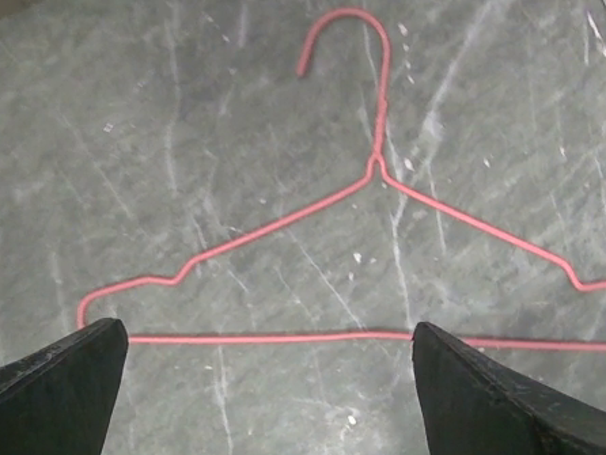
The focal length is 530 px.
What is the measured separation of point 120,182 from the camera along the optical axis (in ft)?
1.157

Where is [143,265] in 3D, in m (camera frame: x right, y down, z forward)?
(-0.108, 0.026, 0.355)

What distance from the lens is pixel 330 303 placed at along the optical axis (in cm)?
35.2

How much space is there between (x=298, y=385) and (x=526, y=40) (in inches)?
10.35

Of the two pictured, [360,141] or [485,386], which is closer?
[485,386]

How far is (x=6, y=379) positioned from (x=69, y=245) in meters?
0.278

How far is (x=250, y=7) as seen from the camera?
1.126ft

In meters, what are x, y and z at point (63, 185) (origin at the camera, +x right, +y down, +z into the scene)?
(-0.161, -0.028, 0.354)

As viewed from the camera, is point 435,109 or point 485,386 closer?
point 485,386

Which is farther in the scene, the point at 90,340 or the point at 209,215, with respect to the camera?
the point at 209,215

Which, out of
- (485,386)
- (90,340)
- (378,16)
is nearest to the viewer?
(485,386)

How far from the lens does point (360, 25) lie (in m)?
0.341

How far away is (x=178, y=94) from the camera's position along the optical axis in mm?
348

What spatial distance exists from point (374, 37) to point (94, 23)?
179 millimetres

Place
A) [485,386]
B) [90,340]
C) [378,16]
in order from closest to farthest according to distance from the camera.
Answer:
[485,386] < [90,340] < [378,16]

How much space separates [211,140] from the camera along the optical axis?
34.9 cm

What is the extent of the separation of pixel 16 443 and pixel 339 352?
0.275 meters

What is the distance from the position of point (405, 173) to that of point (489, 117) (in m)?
0.062

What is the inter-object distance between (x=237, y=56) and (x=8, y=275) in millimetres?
215

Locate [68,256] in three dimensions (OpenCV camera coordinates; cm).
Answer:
(-16.0, 2.0, 35.7)

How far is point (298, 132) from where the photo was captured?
346mm

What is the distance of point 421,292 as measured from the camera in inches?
13.73

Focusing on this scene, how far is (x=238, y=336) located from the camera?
0.352 meters
